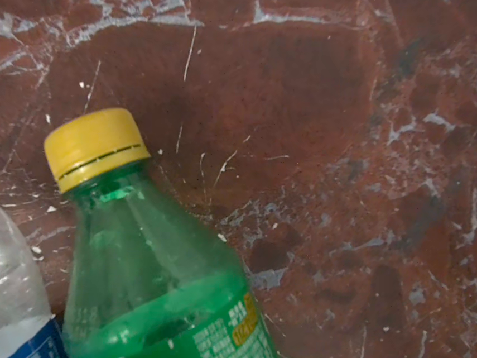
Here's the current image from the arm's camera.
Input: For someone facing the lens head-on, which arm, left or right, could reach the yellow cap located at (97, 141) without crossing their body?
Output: Right
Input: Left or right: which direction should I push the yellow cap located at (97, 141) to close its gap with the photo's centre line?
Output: Right
